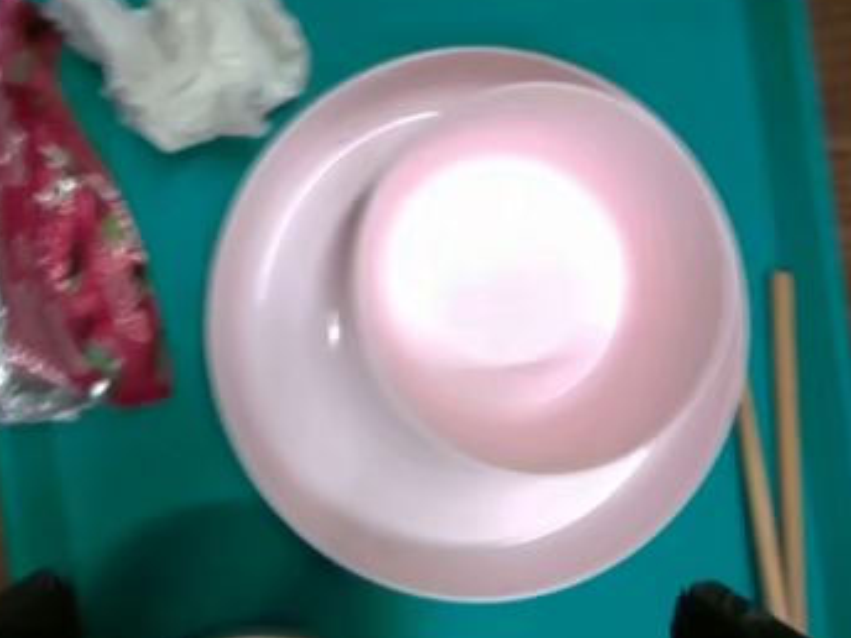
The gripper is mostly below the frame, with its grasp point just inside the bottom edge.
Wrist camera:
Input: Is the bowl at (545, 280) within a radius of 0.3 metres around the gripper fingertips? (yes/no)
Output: yes
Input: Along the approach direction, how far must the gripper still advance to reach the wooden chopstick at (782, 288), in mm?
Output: roughly 209 millimetres
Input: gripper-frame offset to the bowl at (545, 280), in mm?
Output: right: 59 millimetres / down: 39 millimetres / forward: 196 millimetres
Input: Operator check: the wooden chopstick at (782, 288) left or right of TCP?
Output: right
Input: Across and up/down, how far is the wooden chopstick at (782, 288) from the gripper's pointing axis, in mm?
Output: right: 153 millimetres / down: 47 millimetres
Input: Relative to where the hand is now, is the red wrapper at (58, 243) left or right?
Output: left
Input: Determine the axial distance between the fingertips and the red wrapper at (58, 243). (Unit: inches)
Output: roughly 6.5 inches
